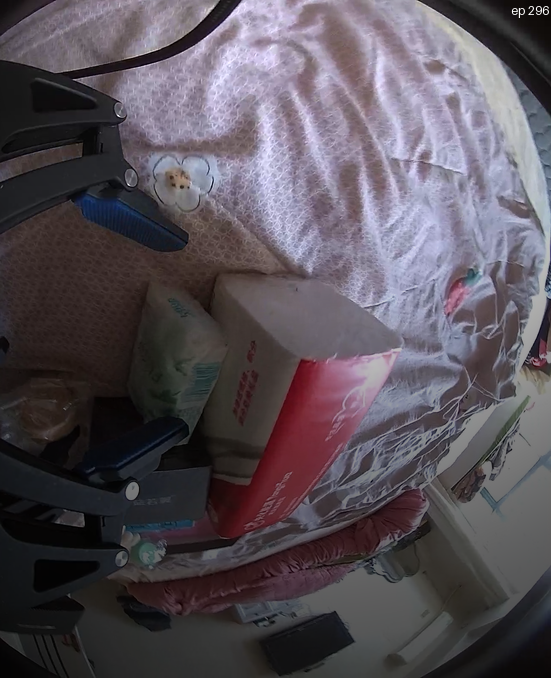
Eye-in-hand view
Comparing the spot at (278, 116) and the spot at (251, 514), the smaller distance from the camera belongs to the spot at (278, 116).
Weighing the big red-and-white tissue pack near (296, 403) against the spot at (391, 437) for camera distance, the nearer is the big red-and-white tissue pack near (296, 403).
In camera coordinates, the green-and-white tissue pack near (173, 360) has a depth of 10 centimeters.
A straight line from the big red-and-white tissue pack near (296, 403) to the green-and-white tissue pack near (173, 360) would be 5 centimeters long.
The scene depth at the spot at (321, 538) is 74 centimeters.
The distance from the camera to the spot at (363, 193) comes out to 13 centimeters.
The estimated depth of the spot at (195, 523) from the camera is 29 centimeters.
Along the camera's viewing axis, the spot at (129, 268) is 12 centimeters out.
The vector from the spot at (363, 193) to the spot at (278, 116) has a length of 7 centimeters.
